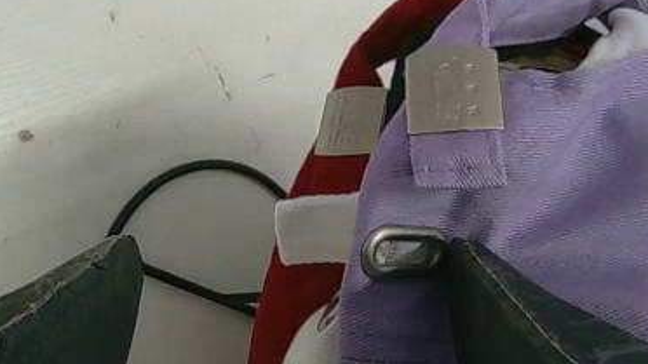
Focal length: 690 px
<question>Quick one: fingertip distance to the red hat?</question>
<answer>I estimate 1.1 in.</answer>
